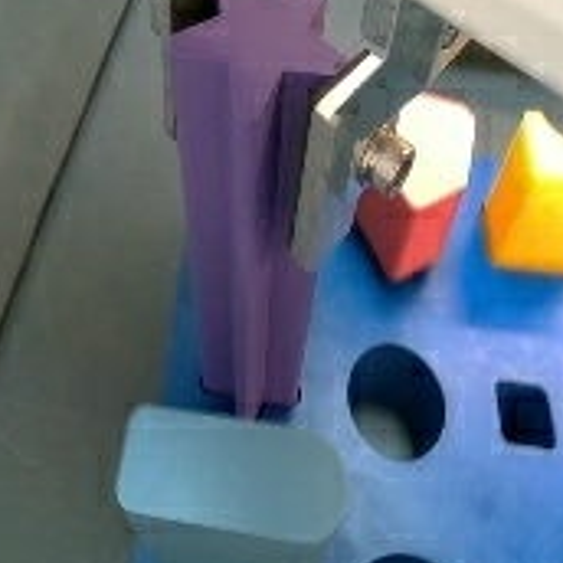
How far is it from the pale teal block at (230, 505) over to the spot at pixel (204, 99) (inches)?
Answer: roughly 2.9 in
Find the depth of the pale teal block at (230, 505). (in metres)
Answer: roughly 0.117 m
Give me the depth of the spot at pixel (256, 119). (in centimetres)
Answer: roughly 11.7 cm
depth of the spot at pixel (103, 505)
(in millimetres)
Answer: roughly 259 mm
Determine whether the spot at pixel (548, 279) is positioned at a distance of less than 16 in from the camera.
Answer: yes
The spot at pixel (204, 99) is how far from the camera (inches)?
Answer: roughly 4.9 in
